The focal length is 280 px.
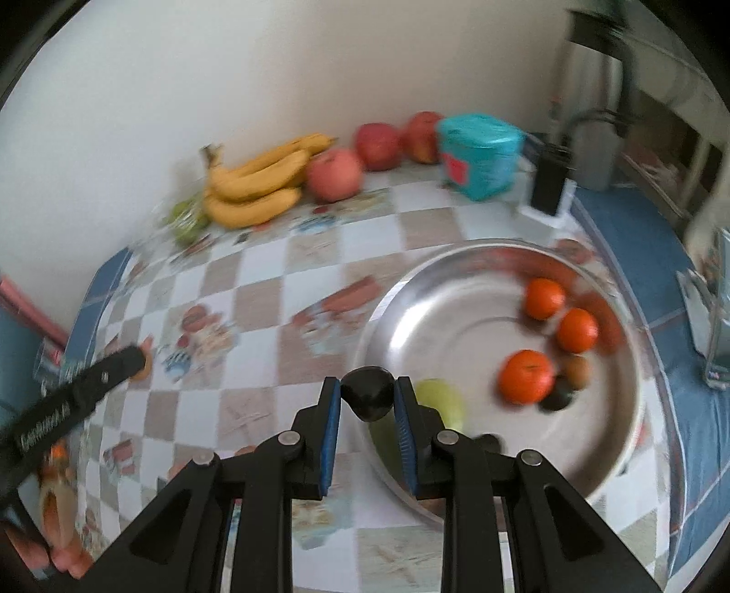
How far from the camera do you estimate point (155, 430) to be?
0.241 meters

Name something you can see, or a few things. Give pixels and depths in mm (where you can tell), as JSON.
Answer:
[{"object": "round silver metal bowl", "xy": [457, 329], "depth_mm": 227}, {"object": "red label", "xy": [456, 169], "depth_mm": 287}, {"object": "pale green fruit", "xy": [440, 402]}]

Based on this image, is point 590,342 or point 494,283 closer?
point 590,342

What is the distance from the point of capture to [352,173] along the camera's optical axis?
31.6cm

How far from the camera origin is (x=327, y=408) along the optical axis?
0.316ft

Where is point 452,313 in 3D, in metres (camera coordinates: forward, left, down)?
(0.234, -0.077, -0.001)

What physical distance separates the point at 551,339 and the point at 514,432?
86 millimetres

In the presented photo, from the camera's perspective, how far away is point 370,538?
15.7 centimetres

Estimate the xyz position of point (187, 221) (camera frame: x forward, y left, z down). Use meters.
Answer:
(0.365, 0.280, -0.147)

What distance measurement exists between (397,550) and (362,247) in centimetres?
28.6

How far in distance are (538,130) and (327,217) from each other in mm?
433

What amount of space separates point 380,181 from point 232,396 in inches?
12.73

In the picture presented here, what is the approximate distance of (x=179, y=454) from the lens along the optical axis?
0.723 feet

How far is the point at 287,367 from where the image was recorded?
9.71 inches

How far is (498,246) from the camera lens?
0.221m

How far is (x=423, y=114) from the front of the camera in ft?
1.042

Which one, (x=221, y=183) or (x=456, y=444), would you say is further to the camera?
(x=221, y=183)

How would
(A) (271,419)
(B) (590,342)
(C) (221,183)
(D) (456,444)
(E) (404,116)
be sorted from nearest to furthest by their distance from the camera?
(D) (456,444) < (B) (590,342) < (A) (271,419) < (C) (221,183) < (E) (404,116)
